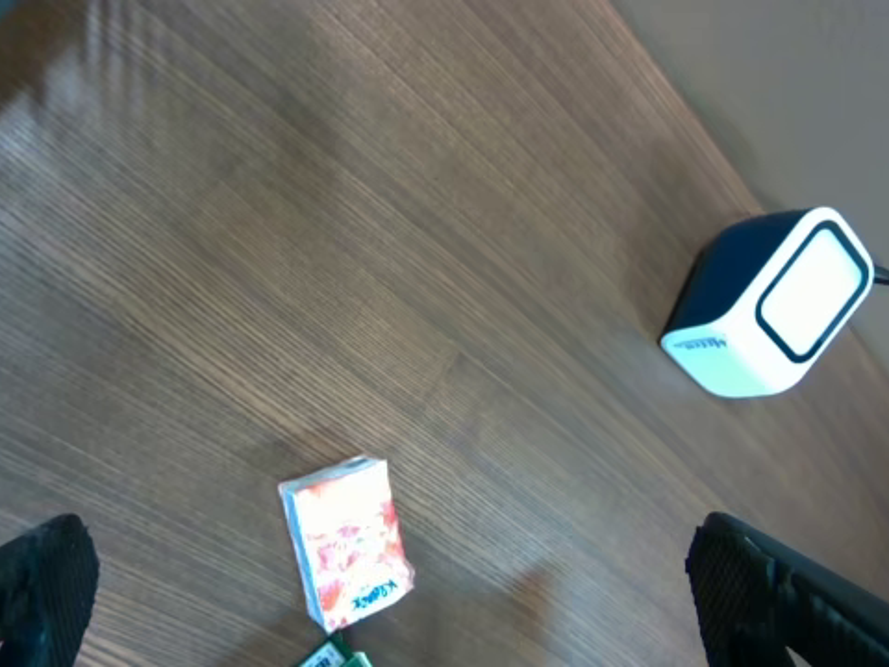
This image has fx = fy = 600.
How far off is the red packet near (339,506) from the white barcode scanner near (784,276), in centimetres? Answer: About 32.3 centimetres.
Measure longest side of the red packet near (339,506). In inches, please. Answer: About 3.0 inches.
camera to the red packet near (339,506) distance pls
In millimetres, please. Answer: About 292 millimetres.
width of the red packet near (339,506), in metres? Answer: About 0.053 metres.
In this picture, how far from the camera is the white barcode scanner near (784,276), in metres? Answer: About 0.391 metres.
